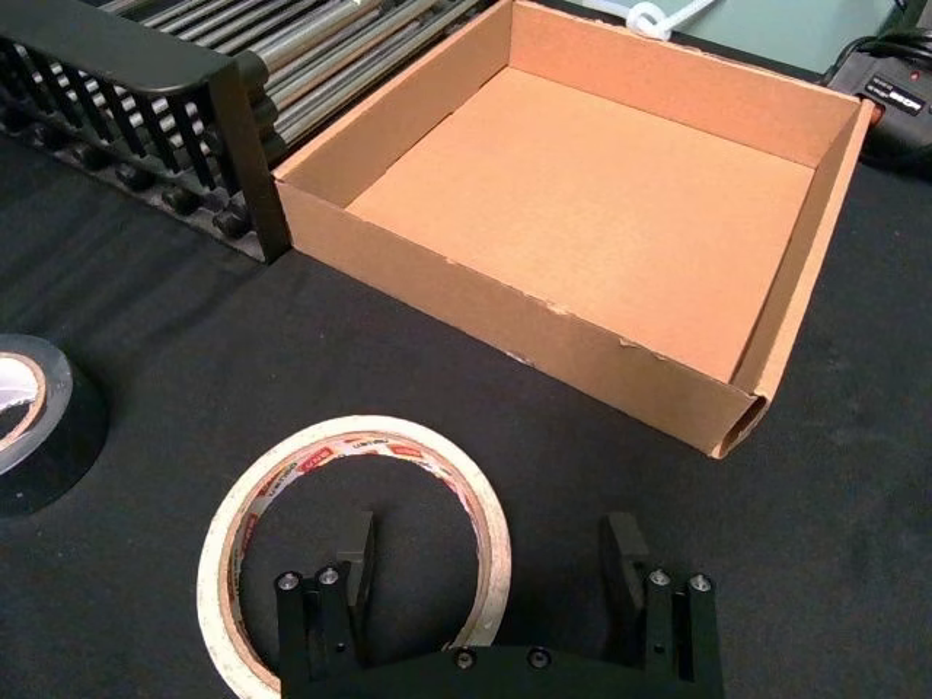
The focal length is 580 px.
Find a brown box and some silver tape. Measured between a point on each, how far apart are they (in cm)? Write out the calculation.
Brown box: at (481, 312), depth ≈ 21.7 cm
Silver tape: at (37, 423), depth ≈ 17.7 cm
Difference in the image plane ≈ 14.4 cm
Depth difference = 21.7 − 17.7 = 4.0 cm
Total distance = √(difference in the image plane² + depth difference²) = √(14.4² + 4.0²) = 14.9 cm
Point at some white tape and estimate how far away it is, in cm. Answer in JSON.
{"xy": [382, 434], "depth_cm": 19.7}
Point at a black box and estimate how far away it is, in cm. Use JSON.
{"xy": [147, 60], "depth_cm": 18.6}
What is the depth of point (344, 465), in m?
0.197
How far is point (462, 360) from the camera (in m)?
0.224
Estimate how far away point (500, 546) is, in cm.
17.4
